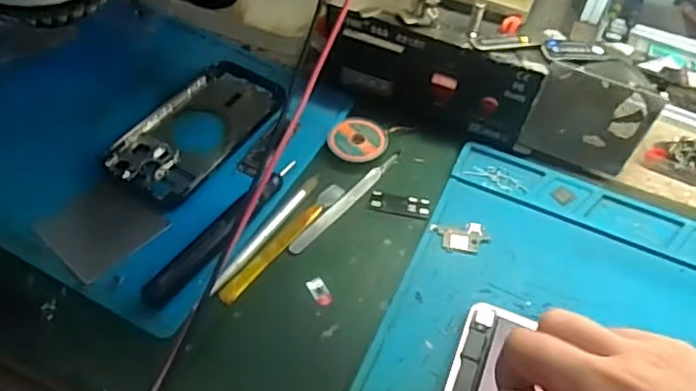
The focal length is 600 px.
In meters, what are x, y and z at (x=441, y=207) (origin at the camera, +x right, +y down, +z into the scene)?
(0.068, 0.009, 0.436)

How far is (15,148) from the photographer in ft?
1.472

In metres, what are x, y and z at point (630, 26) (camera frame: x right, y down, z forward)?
(0.265, -0.158, 0.567)

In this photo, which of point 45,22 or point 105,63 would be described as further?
point 105,63

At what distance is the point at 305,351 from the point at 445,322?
3.53 inches

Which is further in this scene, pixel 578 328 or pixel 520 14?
pixel 520 14

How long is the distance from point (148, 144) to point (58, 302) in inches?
5.22

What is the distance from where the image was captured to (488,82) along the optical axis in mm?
432

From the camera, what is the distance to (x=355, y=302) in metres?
0.389

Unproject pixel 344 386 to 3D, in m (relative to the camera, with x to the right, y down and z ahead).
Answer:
(-0.002, 0.112, 0.353)

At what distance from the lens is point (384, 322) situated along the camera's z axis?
37.8 cm

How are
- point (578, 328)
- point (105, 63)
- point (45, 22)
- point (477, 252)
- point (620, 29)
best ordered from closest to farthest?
point (578, 328), point (45, 22), point (477, 252), point (105, 63), point (620, 29)

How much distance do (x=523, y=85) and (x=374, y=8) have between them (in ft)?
0.393

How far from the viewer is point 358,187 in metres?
0.447

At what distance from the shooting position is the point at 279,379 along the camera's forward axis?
1.173 ft

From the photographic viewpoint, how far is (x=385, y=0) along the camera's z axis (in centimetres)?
44.2

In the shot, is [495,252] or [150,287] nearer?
[150,287]

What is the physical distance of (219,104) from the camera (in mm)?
483

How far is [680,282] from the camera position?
0.408 meters

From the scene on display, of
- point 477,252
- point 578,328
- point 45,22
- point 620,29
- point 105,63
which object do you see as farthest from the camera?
point 620,29

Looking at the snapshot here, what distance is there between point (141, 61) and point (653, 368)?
447mm

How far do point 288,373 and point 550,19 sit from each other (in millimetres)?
309

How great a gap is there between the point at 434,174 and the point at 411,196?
0.028 metres
